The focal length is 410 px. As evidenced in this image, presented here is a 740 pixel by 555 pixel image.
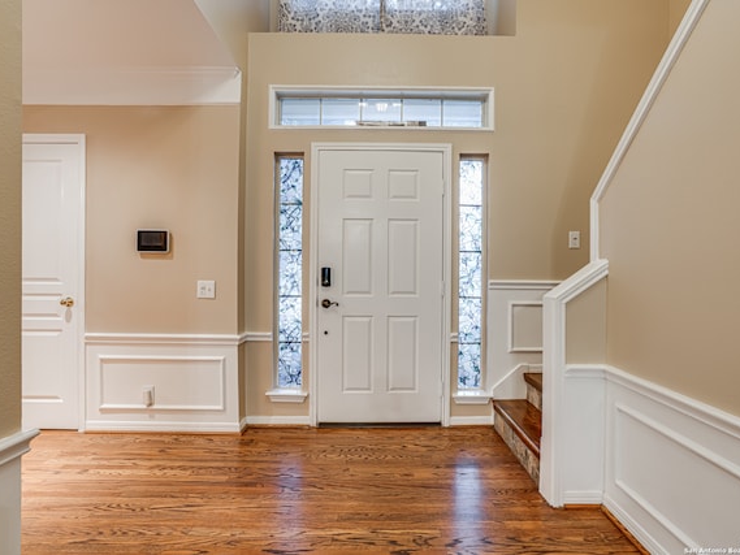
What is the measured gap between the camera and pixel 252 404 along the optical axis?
117 inches

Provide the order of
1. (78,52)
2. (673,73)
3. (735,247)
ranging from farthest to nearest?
1. (78,52)
2. (673,73)
3. (735,247)

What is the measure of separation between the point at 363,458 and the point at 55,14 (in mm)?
2956

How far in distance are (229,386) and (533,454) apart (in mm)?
1988

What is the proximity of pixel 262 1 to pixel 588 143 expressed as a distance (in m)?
2.63

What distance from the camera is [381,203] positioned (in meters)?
2.91

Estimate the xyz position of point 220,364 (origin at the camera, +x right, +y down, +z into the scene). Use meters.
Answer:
(-1.03, 0.60, 2.84)

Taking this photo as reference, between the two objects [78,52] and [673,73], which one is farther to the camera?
[78,52]

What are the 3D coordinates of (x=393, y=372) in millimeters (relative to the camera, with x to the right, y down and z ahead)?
(171, 685, 2922)

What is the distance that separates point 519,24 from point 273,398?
3.21m

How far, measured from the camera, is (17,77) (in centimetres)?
102

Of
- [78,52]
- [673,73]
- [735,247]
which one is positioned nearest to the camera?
[735,247]

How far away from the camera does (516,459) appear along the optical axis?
2.41m

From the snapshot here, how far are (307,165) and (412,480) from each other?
84.9 inches

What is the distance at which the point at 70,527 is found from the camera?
185 cm

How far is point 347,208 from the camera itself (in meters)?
2.92

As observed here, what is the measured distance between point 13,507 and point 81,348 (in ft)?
7.03

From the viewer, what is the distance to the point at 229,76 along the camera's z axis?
282 cm

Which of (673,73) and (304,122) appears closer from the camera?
(673,73)

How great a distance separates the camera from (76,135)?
2.83m

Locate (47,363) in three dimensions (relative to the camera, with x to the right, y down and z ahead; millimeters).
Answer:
(-2228, 594, 2861)

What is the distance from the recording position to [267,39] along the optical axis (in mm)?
2900
